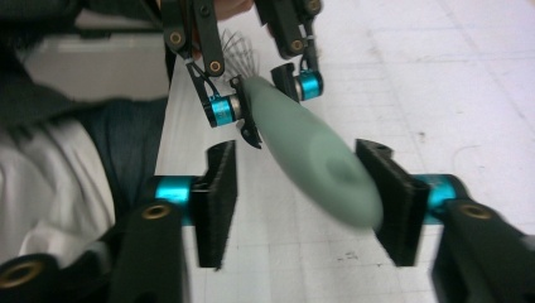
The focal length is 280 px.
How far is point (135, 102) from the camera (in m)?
0.404
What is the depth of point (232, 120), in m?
0.150
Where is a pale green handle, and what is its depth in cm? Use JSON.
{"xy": [314, 157], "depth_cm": 8.1}
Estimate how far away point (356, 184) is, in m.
0.076
